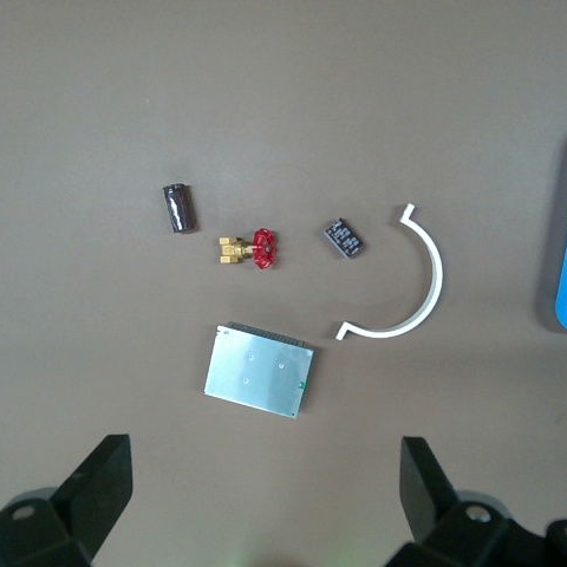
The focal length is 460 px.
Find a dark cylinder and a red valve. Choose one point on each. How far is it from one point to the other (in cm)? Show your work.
Dark cylinder: pixel (178, 207), depth ≈ 60.0 cm
Red valve: pixel (258, 251), depth ≈ 58.0 cm
Offset in the image plane ≈ 12.1 cm
Depth offset = 60.0 - 58.0 = 2.0 cm
Total distance = sqrt(offset in the image plane^2 + depth offset^2) = sqrt(12.1^2 + 2.0^2) = 12.3 cm
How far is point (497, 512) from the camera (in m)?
0.11
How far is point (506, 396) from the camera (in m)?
0.62
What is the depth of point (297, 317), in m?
0.63
